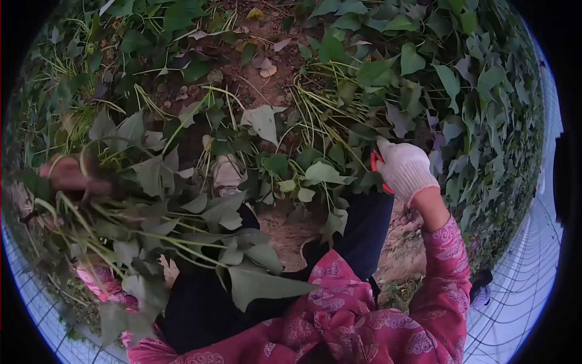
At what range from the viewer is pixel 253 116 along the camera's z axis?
10.70 inches

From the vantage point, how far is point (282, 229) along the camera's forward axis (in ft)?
2.01

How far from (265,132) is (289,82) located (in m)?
0.15

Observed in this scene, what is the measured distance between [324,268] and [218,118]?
359 millimetres

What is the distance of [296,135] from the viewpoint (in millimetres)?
406

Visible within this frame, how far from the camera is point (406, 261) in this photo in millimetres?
790

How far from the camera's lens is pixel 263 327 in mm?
173

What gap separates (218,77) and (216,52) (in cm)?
5.8

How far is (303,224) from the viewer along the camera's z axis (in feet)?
1.97

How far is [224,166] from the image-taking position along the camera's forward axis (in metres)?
0.41

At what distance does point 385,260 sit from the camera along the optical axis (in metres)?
0.76

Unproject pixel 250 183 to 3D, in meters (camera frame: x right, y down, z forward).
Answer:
(-0.072, 0.006, 0.396)

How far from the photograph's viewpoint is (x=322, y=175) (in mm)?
243

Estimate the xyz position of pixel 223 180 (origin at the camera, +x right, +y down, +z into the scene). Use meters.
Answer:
(-0.141, -0.001, 0.420)

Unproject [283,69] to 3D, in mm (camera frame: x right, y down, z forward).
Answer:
(-2, -228, 335)

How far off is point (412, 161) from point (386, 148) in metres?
0.05
